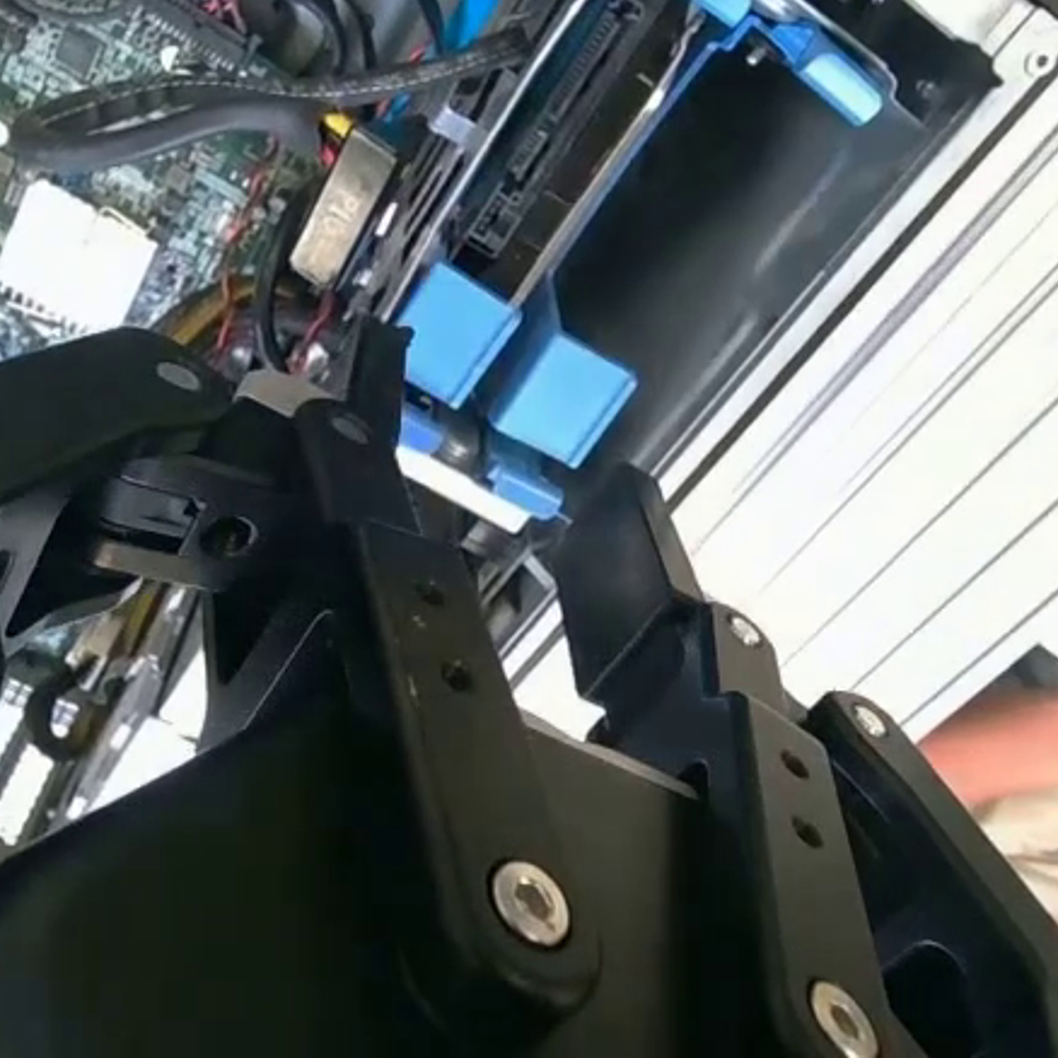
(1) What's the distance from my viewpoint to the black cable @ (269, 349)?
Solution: 0.287 meters
